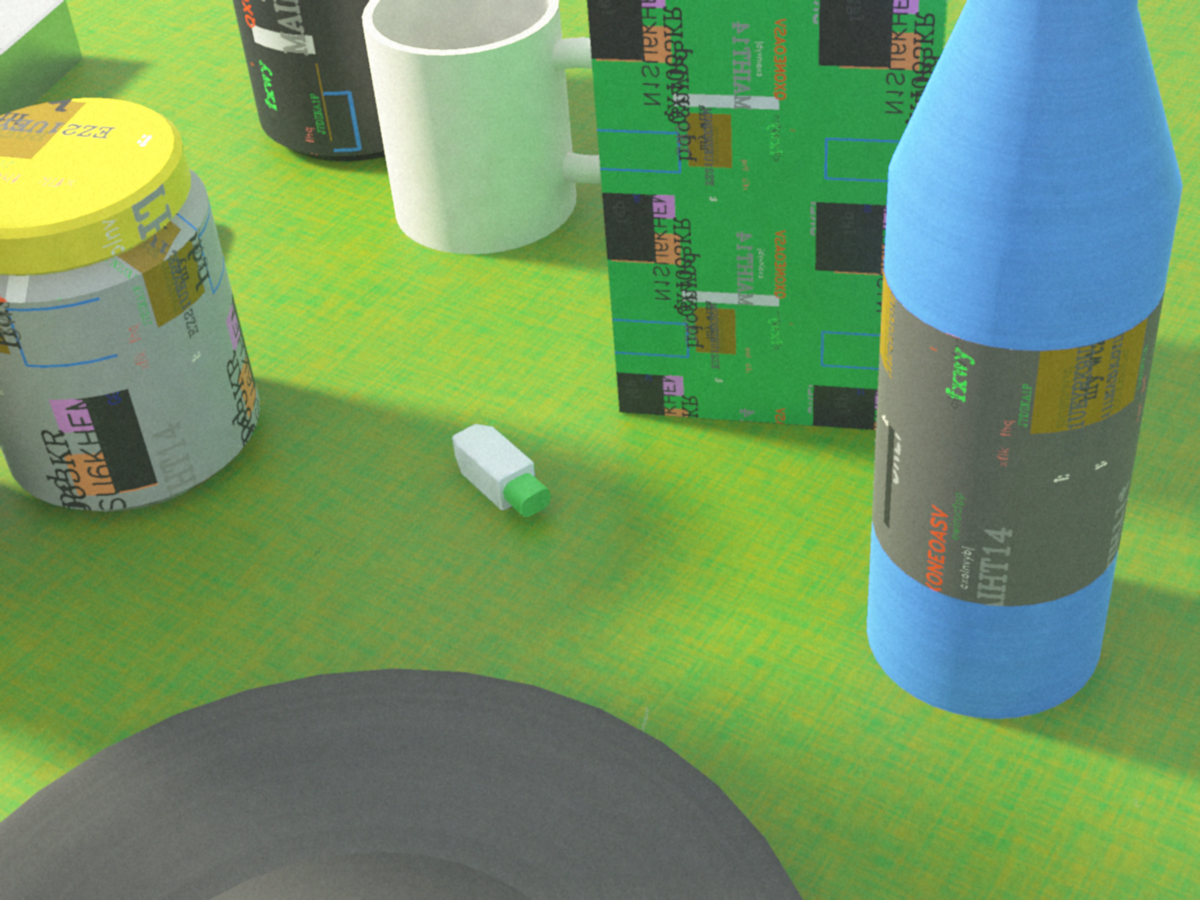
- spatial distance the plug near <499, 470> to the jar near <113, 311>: 11.5 cm
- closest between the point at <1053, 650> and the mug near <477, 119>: The point at <1053, 650>
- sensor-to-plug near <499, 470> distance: 49.1 cm
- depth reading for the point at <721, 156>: 46.0 cm
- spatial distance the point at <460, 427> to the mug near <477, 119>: 10.9 cm
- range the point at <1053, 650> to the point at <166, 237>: 25.6 cm
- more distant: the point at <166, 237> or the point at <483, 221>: The point at <483, 221>
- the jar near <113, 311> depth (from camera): 45.9 cm
